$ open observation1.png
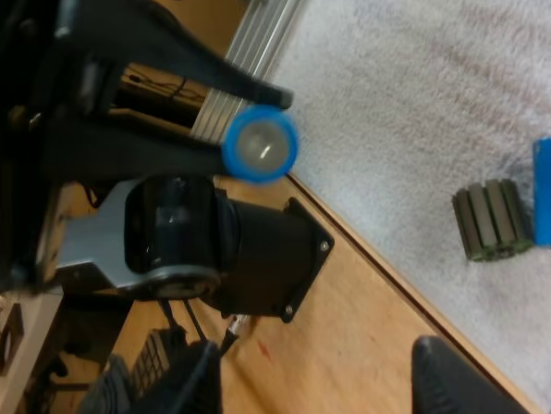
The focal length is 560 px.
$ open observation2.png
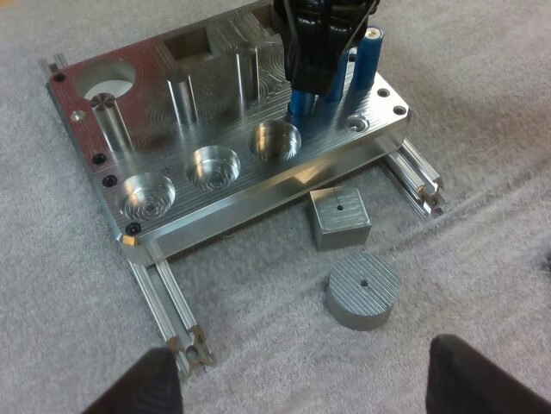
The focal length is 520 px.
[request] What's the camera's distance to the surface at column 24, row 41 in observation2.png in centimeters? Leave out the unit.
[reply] 53.2
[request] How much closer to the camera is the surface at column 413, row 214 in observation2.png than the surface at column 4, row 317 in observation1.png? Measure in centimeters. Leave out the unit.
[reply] 84.1
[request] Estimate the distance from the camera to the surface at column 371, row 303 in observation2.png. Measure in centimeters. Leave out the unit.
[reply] 35.9
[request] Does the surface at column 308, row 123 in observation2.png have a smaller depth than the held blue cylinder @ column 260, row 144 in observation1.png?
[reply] No.
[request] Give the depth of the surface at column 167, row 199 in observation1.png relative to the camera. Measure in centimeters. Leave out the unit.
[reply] 43.2
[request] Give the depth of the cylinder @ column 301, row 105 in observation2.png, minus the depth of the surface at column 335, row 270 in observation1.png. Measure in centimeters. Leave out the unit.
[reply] -7.2
